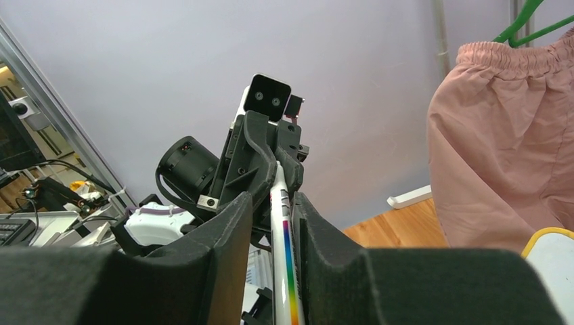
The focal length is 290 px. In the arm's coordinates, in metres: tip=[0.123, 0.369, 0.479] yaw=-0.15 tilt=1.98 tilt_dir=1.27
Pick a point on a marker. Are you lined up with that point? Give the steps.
Marker: pixel (290, 291)
Going straight down, the gripper lands at: (274, 203)
Offset right in the picture ≈ 0.007 m
Offset up in the picture ≈ -0.055 m
Picture right, in the arm's axes = (cos(yaw), sin(yaw)) = (cos(-0.15), sin(-0.15)) = (0.989, -0.149)
Picture up, in the arm's axes = (-sin(yaw), cos(yaw)) = (0.149, 0.989)
Move = offset right * picture right + offset up * picture up = 0.007 * (0.989, -0.149) + (-0.055) * (0.149, 0.989) = (-0.001, -0.055) m
New position = tip + move = (0.123, 0.369) + (-0.001, -0.055) = (0.122, 0.314) m
Distance to move = sqrt((-0.001)^2 + (-0.055)^2) = 0.055 m
Lined up (within 0.02 m)? 0.055 >= 0.02, so no
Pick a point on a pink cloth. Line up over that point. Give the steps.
Pink cloth: pixel (501, 125)
Going straight down, the gripper lands at: (274, 203)
Offset right in the picture ≈ 0.271 m
Offset up in the picture ≈ 0.250 m
Picture right, in the arm's axes = (cos(yaw), sin(yaw)) = (cos(-0.15), sin(-0.15)) = (0.989, -0.149)
Picture up, in the arm's axes = (-sin(yaw), cos(yaw)) = (0.149, 0.989)
Move = offset right * picture right + offset up * picture up = 0.271 * (0.989, -0.149) + 0.250 * (0.149, 0.989) = (0.305, 0.207) m
New position = tip + move = (0.123, 0.369) + (0.305, 0.207) = (0.428, 0.576) m
Distance to move = sqrt(0.305^2 + 0.207^2) = 0.369 m
Lined up to begin with (within 0.02 m)? 0.369 >= 0.02, so no
